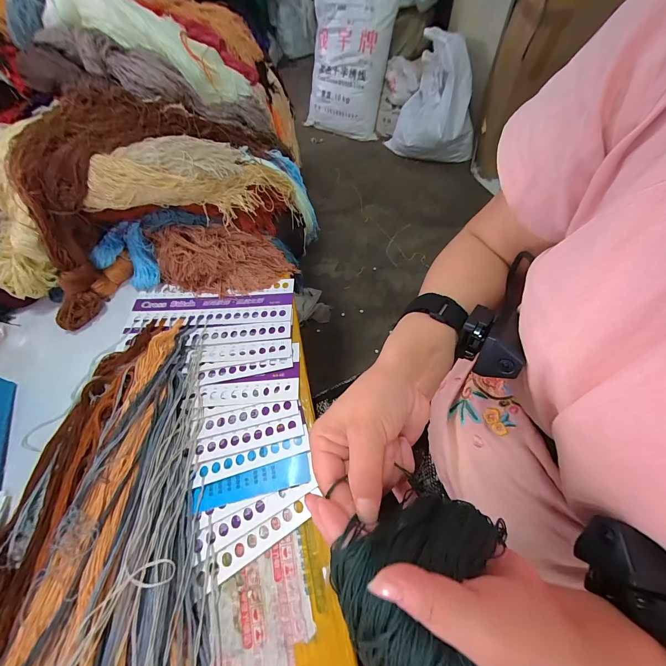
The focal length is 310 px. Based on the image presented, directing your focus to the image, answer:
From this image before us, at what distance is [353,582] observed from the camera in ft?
0.506

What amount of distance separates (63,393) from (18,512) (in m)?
0.134

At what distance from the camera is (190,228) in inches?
17.89

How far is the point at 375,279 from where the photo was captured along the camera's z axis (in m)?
1.222

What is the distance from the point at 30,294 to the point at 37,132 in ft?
0.692

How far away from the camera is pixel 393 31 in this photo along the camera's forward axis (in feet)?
4.851

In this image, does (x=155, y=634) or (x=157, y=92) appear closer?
(x=155, y=634)

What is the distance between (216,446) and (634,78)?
17.02 inches

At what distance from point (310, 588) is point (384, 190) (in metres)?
1.443

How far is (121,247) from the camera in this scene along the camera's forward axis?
47.5 cm

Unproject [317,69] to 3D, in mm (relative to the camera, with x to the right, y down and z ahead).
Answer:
(-63, -1057, 1259)

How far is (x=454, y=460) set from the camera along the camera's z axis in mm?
326

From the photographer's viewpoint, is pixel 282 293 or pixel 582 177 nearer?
pixel 582 177

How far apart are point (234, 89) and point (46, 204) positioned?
0.390 metres

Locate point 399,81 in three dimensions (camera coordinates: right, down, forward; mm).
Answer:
(280, -1066, 1331)

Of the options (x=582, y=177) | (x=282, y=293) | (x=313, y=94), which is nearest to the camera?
(x=582, y=177)

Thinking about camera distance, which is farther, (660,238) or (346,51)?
(346,51)

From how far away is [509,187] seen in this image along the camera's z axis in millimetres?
257

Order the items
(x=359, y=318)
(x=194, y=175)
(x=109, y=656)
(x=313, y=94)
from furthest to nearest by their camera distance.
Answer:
(x=313, y=94)
(x=359, y=318)
(x=194, y=175)
(x=109, y=656)

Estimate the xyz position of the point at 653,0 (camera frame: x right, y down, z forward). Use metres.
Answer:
(0.152, -0.157, 0.148)

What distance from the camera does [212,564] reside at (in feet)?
0.989

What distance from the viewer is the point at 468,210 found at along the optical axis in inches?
55.48

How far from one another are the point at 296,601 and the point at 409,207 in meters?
1.382
